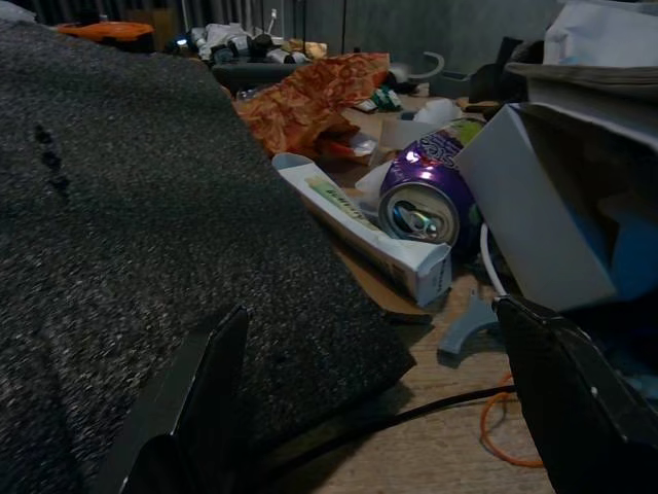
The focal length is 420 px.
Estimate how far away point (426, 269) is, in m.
0.209
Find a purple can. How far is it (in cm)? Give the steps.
Position in the image: (428, 203)
Edge pixels: (383, 185), (467, 186)
Apparent span = sqrt((467 - 383)^2 + (186 - 185)^2) = 84 px
Physical span: about 4.9 cm
Depth = focal length * physical span / apparent span = 420 * 4.9 / 84 = 24.5 cm
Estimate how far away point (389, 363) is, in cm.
16.8
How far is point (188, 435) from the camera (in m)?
0.068
